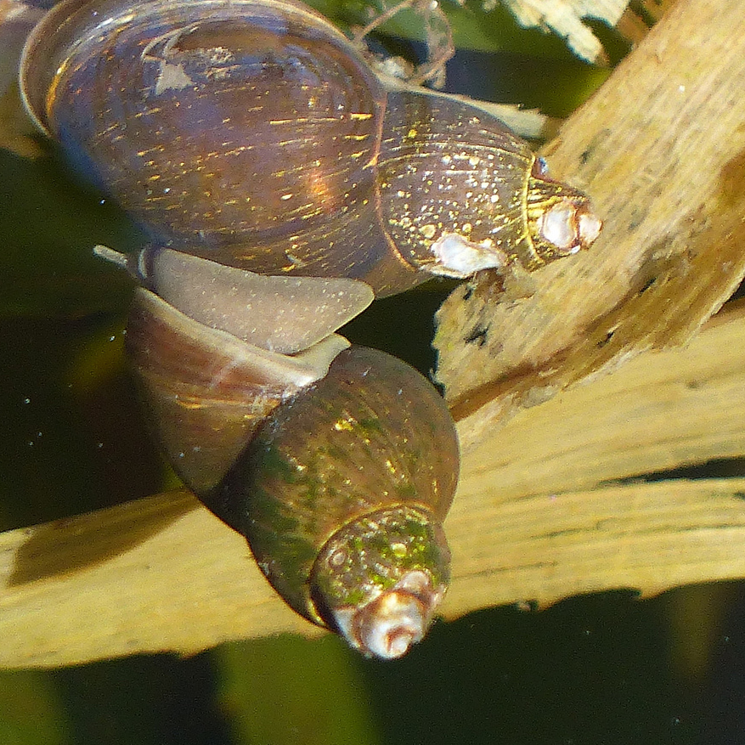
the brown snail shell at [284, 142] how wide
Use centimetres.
1.9 centimetres
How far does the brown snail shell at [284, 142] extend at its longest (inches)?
1.7 inches
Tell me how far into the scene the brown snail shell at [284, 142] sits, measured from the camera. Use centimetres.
6.2 centimetres
